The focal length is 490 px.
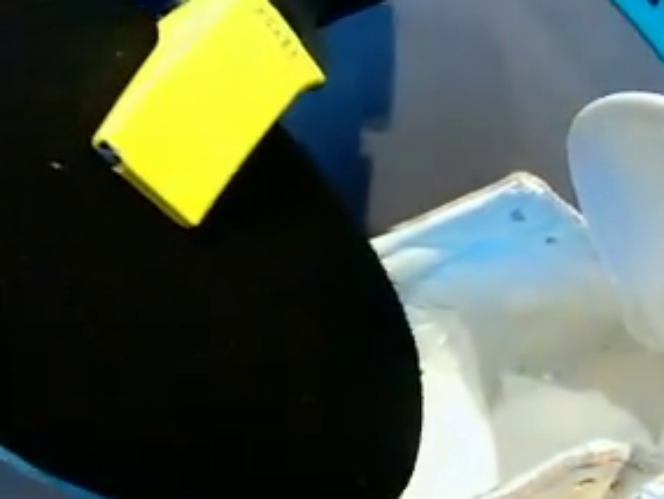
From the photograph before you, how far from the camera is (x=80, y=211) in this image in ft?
0.201

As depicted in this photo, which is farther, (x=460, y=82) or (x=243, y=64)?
(x=460, y=82)

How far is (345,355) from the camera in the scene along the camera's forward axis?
0.333ft

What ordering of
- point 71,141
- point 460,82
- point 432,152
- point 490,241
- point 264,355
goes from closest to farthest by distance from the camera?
point 71,141 < point 264,355 < point 490,241 < point 432,152 < point 460,82

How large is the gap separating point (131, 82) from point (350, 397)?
7.5 cm

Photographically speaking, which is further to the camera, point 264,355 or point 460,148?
point 460,148

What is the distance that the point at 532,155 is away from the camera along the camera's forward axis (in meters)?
0.295

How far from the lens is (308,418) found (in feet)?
0.293

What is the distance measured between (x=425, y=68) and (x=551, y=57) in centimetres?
12.6

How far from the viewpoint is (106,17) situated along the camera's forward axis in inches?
2.79

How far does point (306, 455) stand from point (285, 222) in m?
0.045

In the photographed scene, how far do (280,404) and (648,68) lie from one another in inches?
19.56

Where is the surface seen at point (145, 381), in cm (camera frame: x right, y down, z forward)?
(-2.6, 1.8, 6.4)

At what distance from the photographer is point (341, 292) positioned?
0.104 meters

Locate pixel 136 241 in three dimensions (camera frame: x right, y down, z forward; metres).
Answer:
(-0.028, -0.002, 0.068)

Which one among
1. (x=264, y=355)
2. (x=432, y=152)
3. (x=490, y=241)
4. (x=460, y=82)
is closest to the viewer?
(x=264, y=355)

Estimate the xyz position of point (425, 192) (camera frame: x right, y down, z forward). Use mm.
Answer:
(52, -33, 270)

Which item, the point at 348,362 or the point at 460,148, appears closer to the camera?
the point at 348,362

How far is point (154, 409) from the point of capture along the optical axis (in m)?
0.064

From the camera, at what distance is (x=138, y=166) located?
0.067 metres

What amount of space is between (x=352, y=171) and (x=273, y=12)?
0.656ft

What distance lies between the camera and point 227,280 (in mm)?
80

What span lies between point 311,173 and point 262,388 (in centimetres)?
4.7
